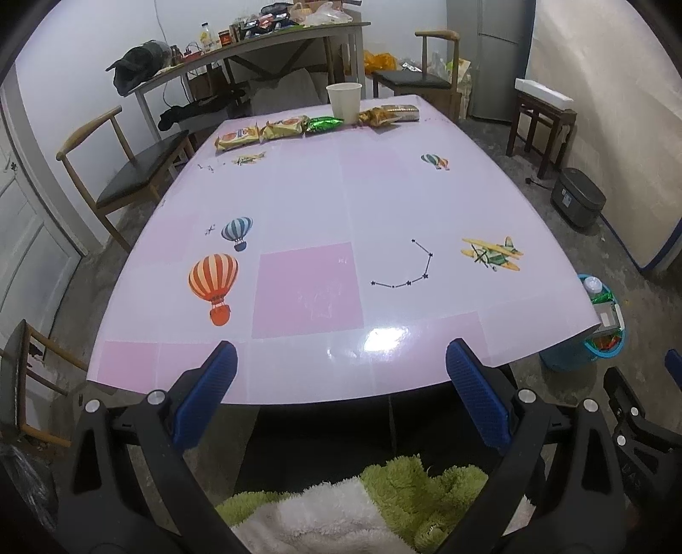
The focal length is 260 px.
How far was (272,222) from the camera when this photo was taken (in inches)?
11.76

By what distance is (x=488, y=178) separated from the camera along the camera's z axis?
0.325 m

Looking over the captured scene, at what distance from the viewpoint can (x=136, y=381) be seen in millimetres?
179

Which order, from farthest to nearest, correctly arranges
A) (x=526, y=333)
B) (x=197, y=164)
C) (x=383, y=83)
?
(x=383, y=83), (x=197, y=164), (x=526, y=333)

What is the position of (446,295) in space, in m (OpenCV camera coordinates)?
(0.091, 0.022, 0.215)

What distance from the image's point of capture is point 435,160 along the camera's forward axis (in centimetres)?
36.0

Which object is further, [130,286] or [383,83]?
[383,83]

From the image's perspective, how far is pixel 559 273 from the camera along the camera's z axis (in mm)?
212

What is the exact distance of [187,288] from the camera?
0.804 feet

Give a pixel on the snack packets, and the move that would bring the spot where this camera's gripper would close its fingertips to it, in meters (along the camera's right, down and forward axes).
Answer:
(260, 134), offset (-0.163, -0.307, 0.323)

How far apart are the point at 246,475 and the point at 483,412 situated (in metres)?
0.245

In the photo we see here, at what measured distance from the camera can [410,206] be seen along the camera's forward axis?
0.967 ft

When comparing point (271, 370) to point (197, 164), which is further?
point (197, 164)

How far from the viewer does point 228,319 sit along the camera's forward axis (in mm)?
220

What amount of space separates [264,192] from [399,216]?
18.8 centimetres

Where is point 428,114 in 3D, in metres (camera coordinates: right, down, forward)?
(0.201, -0.367, 0.510)

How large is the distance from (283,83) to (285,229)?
1.490 meters

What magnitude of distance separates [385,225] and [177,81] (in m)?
2.002
